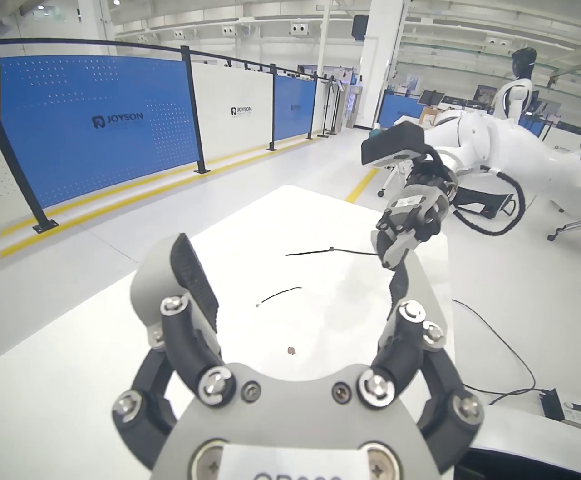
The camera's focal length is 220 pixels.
Question: Find the distance between the small block near (332, 250) and the surface at (210, 57). In cm, please.
Answer: 254.4 centimeters

Question: I need to know: is the surface at (161, 309) nearer the camera than the small block near (332, 250) is? Write 1 for yes and 0 for no.
Answer: 1

Question: Depth reading at the surface at (210, 57), in cm?
Answer: 204.7 centimeters

Question: Tell me how far into the scene the surface at (361, 351) sits, measured from the camera. In cm, please.
Answer: 34.5 centimeters

Question: Which one's further back, the surface at (230, 6) or the surface at (215, 215)?
Answer: The surface at (230, 6)

Question: In this picture, how far from the camera is the surface at (396, 76), in cm?
Answer: 448.0 centimeters

Question: What is the distance between the camera and the surface at (160, 326), in cm?
Answer: 8.1 centimeters

